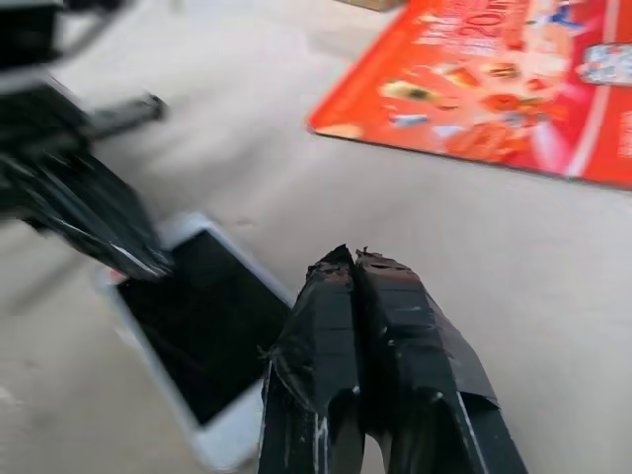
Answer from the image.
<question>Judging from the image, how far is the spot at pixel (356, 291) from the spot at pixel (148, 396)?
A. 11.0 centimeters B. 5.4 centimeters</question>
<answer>A</answer>
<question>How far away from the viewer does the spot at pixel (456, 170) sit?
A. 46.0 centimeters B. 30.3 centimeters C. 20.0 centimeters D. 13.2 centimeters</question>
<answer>C</answer>
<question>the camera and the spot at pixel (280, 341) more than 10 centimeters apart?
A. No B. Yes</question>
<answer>A</answer>
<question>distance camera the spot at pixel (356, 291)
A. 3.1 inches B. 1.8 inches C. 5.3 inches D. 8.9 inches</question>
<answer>A</answer>
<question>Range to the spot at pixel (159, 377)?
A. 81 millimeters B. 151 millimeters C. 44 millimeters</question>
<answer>B</answer>
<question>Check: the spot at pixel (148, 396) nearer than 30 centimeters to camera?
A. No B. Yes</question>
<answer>B</answer>
